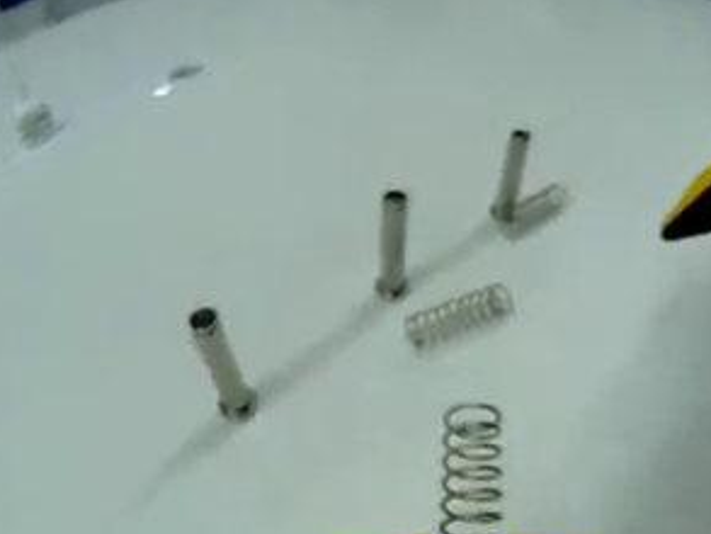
A string stretched from pixel 389,20 to pixel 224,438 would measure 58 cm.
Looking through the camera, pixel 389,20 is about 63 cm away.
The scene depth at pixel 202,129 is 41 cm.
